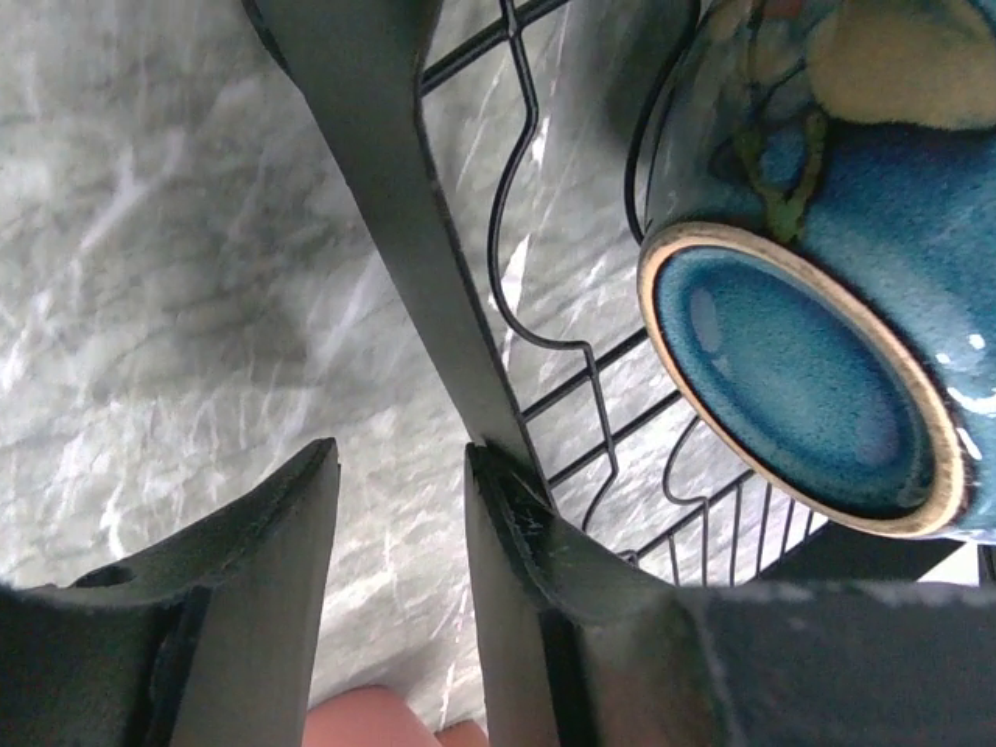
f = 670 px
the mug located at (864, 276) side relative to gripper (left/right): right
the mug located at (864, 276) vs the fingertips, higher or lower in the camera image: higher
